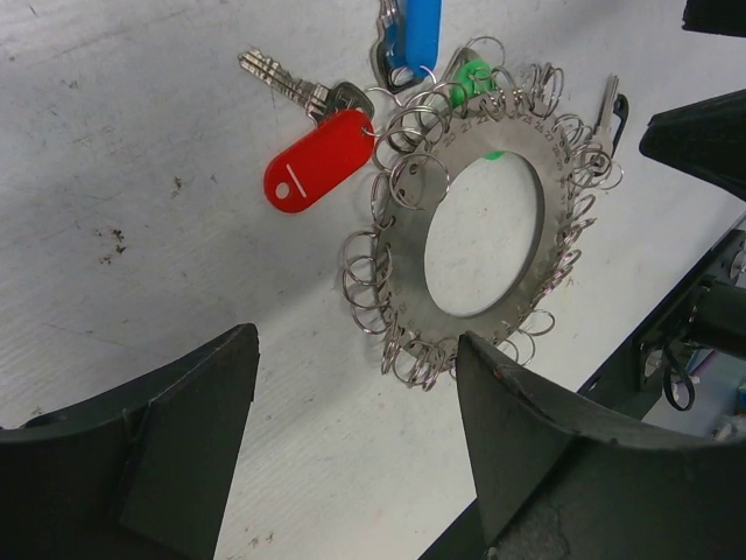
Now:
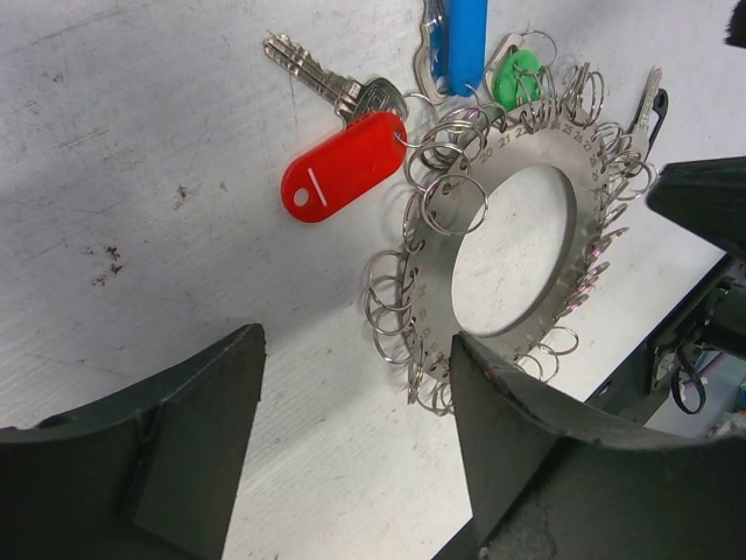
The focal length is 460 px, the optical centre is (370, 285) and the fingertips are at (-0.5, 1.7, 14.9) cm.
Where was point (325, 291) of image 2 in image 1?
[308, 275]
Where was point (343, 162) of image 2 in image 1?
[317, 156]
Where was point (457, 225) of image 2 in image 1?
[424, 202]
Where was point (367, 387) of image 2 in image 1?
[353, 370]
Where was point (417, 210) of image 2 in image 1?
[386, 190]
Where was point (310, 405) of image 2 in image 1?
[299, 384]
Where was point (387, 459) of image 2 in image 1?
[376, 442]
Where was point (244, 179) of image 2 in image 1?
[232, 172]
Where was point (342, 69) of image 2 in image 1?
[315, 77]
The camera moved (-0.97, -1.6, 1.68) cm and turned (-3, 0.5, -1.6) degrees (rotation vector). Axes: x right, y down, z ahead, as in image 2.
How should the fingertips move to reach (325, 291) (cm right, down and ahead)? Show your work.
In image 1: (308, 275)
Lens distortion: small
Corrected for the turn = (308, 275) rotated by (3, -0.5, 1.6) degrees = (304, 249)
Shift in y = 249 - 291 = -42 px
Pixels from centre = 249 - 285 = -36 px
Depth = (focal length × move down - pixels from centre × move ahead) / shift = (460 × (-1.6) - (-36) × 1.68) / (-42) = (-736 - (-60.48)) / (-42) = -675.52 / (-42) = 16.1 cm
Right of the camera = (x - centre x) × depth / focal length = (325 - 370) × 16.1 / 460 = -1.6 cm
Down from the camera = (y - centre y) × depth / focal length = (291 - 285) × 16.1 / 460 = 0.2 cm
Offset = (right, down, depth) - fingertips = (-1.6, 0.2, 16.1) - (-0.5, 1.7, 14.9) = (-1.1, -1.5, 1.2) cm
Is that point where the fingertips would close? no
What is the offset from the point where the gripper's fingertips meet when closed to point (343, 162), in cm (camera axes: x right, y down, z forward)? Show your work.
In image 1: (317, 156)
Lens distortion: small
Corrected for the turn = (317, 156) rotated by (3, -0.5, 1.6) degrees = (316, 128)
Shift in y = 128 - 162 = -34 px
Pixels from centre = 128 - 285 = -157 px
Depth = (focal length × move down - pixels from centre × move ahead) / shift = (460 × (-1.6) - (-157) × 1.68) / (-34) = (-736 - (-263.76)) / (-34) = -472.24 / (-34) = 13.9 cm
Right of the camera = (x - centre x) × depth / focal length = (343 - 370) × 13.9 / 460 = -0.8 cm
Down from the camera = (y - centre y) × depth / focal length = (162 - 285) × 13.9 / 460 = -3.7 cm
Offset = (right, down, depth) - fingertips = (-0.8, -3.7, 13.9) - (-0.5, 1.7, 14.9) = (-0.3, -5.4, -1.0) cm
Is that point where the fingertips would close? no
